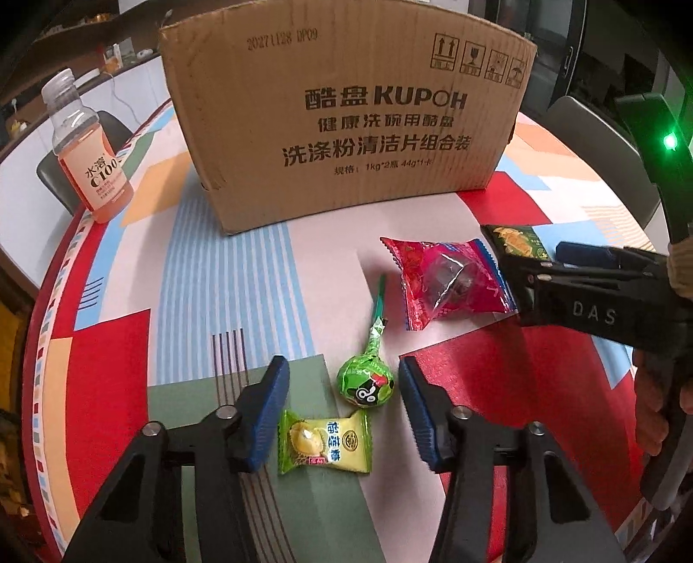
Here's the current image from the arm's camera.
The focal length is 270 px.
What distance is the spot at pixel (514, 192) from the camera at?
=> Around 215 mm
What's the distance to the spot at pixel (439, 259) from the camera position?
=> Around 131 mm
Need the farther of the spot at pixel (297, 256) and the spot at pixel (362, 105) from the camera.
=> The spot at pixel (297, 256)
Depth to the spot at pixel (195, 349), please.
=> Around 134 mm
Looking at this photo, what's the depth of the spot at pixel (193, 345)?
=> Around 135 mm
